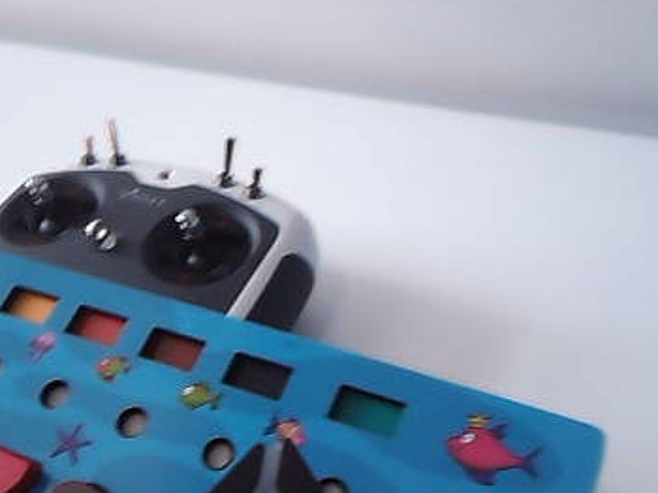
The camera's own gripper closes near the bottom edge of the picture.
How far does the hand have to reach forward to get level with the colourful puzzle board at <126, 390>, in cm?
About 17.2 centimetres.
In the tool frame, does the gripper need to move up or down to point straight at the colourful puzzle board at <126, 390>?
Move the gripper down.
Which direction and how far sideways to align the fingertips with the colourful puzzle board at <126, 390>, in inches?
About 2.6 inches to the left, I think.
